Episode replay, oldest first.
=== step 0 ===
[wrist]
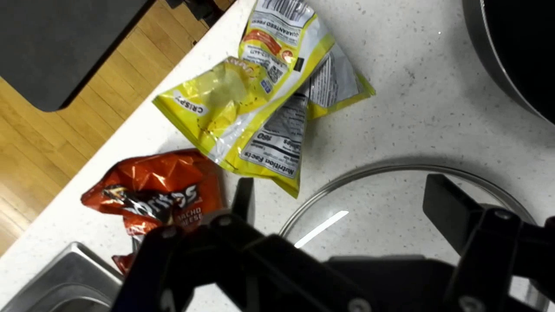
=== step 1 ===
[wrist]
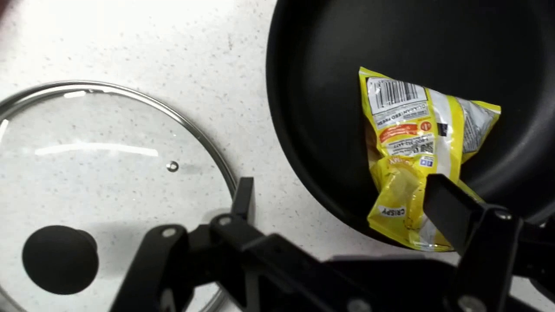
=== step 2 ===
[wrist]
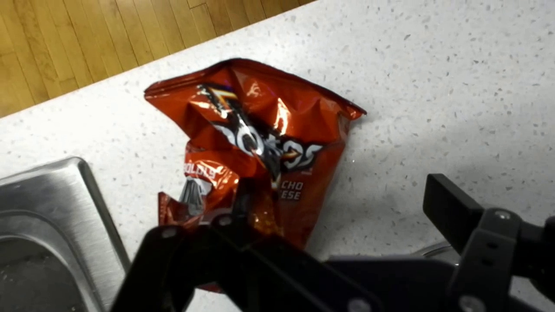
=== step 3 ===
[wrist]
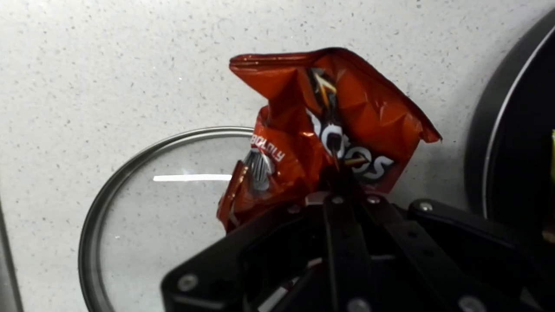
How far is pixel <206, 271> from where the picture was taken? Roughly 3.5in.
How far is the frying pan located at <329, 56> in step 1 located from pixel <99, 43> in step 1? Roughly 8.0in.
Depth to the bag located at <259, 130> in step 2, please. Roughly 6.4in.
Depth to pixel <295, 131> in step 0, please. Roughly 9.5in.
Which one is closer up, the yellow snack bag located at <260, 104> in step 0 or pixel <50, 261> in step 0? The yellow snack bag located at <260, 104> in step 0.
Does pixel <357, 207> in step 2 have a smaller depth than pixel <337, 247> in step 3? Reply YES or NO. NO.
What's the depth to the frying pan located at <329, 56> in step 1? Roughly 11.0in.
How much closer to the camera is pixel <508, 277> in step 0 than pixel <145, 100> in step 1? 8.3in.
